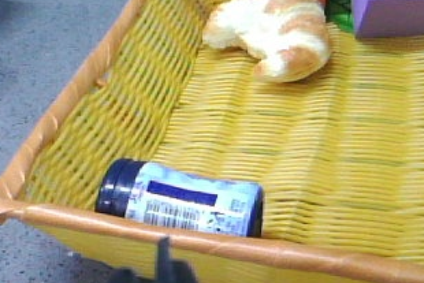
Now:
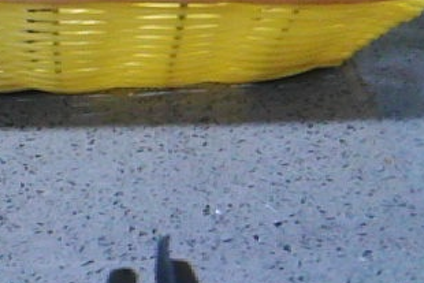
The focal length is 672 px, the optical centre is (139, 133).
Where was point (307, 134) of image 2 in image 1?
out of view
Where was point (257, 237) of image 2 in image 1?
out of view
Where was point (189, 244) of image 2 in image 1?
out of view
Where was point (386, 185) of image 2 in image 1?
out of view
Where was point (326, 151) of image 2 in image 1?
out of view
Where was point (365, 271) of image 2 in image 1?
out of view
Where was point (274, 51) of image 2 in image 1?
out of view
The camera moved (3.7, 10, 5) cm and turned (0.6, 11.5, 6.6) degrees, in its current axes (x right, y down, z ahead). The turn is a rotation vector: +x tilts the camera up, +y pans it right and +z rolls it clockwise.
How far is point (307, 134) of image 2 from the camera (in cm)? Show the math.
Match in image 1: out of view, so can't triangulate
Depth ≈ 26.2 cm
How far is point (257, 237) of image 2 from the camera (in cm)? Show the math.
Match in image 1: out of view, so can't triangulate
Depth ≈ 21.5 cm
